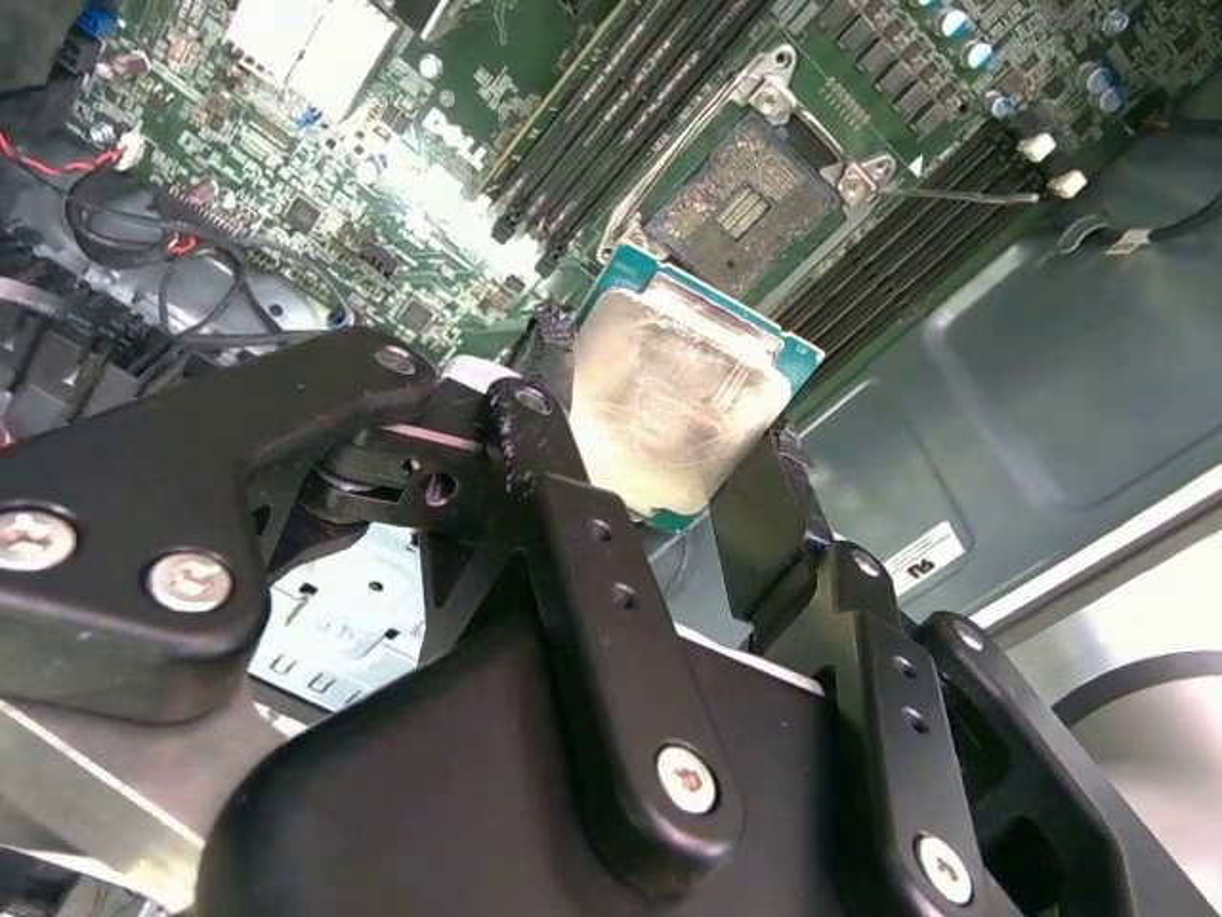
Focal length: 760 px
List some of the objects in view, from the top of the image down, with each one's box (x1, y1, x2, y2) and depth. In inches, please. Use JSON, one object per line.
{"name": "green motherboard", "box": [73, 0, 1222, 357], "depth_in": 11.2}
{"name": "black ram slot", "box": [540, 0, 769, 269], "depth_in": 11.3}
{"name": "black ram slot", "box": [523, 0, 724, 229], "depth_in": 10.3}
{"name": "black ram slot", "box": [489, 0, 689, 210], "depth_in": 11.2}
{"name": "metal cpu socket", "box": [645, 113, 842, 298], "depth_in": 11.4}
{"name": "black ram slot", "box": [777, 126, 1043, 378], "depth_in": 11.9}
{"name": "black cable", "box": [65, 166, 176, 269], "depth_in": 11.3}
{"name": "black cable", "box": [1086, 191, 1222, 246], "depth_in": 9.3}
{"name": "black cable", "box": [130, 246, 252, 392], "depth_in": 10.5}
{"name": "black cable", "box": [179, 331, 327, 352], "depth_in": 12.1}
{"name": "black cable", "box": [137, 348, 193, 397], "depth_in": 10.6}

